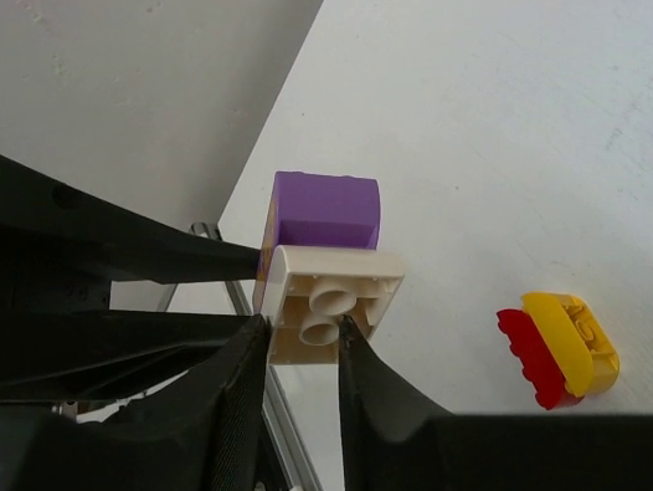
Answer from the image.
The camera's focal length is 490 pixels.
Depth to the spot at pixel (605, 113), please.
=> ~29.3 cm
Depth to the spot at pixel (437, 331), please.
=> ~37.2 cm
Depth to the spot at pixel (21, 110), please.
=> ~55.1 cm
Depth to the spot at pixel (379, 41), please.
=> ~46.7 cm
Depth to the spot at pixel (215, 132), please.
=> ~66.9 cm
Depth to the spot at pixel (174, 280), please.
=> ~18.8 cm
